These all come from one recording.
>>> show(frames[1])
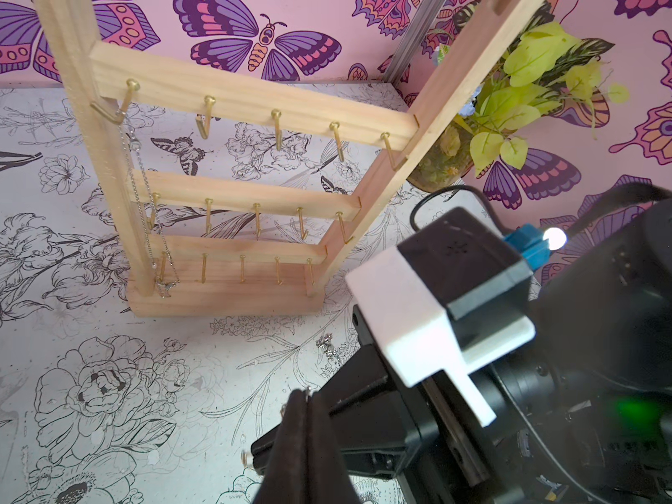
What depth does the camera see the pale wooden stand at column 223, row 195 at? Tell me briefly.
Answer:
23 centimeters from the camera.
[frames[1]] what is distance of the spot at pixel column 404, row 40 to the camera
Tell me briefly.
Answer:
Looks like 73 centimeters.
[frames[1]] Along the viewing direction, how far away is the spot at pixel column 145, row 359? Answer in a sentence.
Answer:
The camera is 30 centimeters from the spot at pixel column 145, row 359.
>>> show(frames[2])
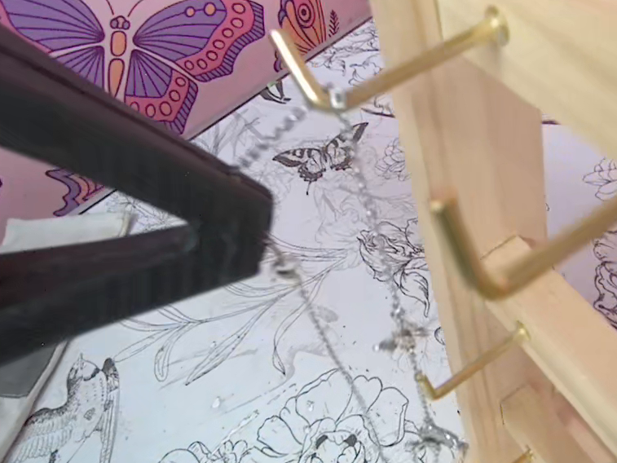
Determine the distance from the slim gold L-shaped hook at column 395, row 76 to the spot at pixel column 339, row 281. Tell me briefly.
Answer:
Roughly 31 centimeters in a straight line.
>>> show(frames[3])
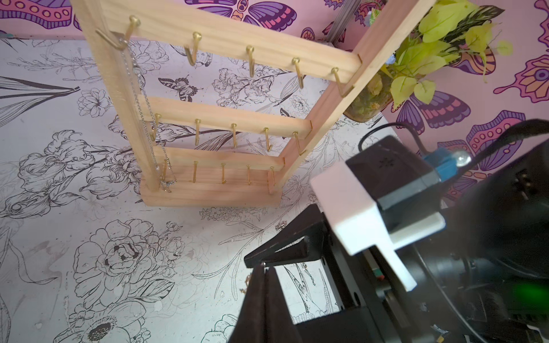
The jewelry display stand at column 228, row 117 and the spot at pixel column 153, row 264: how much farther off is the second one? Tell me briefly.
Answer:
7 centimeters, approximately.
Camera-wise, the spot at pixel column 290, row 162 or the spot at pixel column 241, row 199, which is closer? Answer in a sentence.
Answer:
The spot at pixel column 290, row 162 is the nearer one.
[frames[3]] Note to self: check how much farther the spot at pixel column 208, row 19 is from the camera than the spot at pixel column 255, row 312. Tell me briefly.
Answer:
Approximately 7 centimeters.
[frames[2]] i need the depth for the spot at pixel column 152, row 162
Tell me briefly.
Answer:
About 10 centimeters.
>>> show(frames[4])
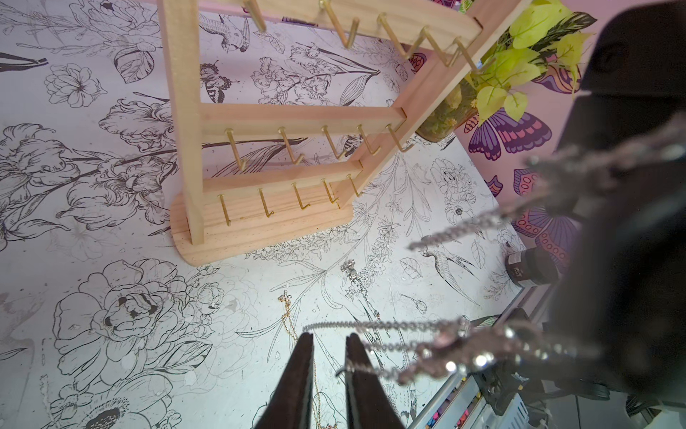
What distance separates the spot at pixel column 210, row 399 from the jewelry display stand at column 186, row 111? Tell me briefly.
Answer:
Just about 26 centimeters.
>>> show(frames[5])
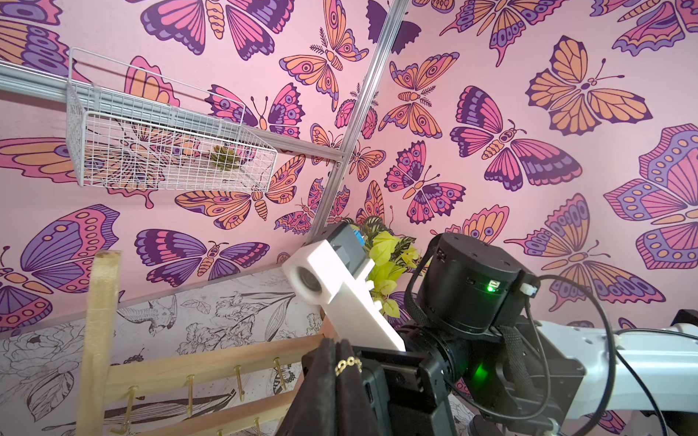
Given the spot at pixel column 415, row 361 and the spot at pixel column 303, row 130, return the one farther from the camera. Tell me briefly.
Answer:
Looks like the spot at pixel column 303, row 130.
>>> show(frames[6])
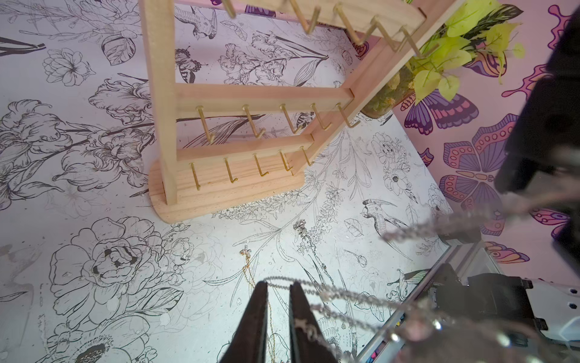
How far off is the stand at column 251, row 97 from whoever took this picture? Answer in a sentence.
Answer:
It's roughly 18 centimeters from the lens.
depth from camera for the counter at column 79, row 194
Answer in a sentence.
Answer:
It's about 25 centimeters away.
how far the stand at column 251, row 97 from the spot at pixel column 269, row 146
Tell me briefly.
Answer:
Just about 10 centimeters.
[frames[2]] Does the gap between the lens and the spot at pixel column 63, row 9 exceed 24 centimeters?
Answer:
Yes.
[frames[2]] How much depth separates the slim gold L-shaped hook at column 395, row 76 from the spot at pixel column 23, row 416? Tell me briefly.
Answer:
Roughly 33 centimeters farther from the camera.
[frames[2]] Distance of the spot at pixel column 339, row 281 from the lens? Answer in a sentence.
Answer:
Its depth is about 41 centimeters.
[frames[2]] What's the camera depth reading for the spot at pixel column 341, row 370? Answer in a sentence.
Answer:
I'd say 36 centimeters.
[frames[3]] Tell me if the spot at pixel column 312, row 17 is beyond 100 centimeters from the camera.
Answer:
No.
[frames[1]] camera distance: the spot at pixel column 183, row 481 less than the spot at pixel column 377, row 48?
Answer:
Yes.
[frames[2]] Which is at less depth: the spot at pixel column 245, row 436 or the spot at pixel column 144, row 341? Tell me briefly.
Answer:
Going with the spot at pixel column 245, row 436.
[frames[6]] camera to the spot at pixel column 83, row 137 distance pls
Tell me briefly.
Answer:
About 27 centimeters from the camera.
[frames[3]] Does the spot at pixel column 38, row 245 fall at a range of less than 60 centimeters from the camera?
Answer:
Yes.
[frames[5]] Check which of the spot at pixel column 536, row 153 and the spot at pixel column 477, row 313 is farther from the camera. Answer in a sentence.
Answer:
The spot at pixel column 536, row 153 is further away.
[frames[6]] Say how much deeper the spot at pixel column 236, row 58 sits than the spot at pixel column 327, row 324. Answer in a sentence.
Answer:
My estimate is 13 centimeters.
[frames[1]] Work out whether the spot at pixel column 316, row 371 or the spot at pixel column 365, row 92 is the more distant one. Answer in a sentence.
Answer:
The spot at pixel column 365, row 92 is further.
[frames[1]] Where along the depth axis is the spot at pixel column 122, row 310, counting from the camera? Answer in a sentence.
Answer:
The camera is 31 centimeters from the spot at pixel column 122, row 310.
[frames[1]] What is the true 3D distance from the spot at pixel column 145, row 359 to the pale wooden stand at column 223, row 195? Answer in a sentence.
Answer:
It's about 21 centimeters.
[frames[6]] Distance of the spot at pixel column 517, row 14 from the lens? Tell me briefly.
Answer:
Roughly 40 centimeters.
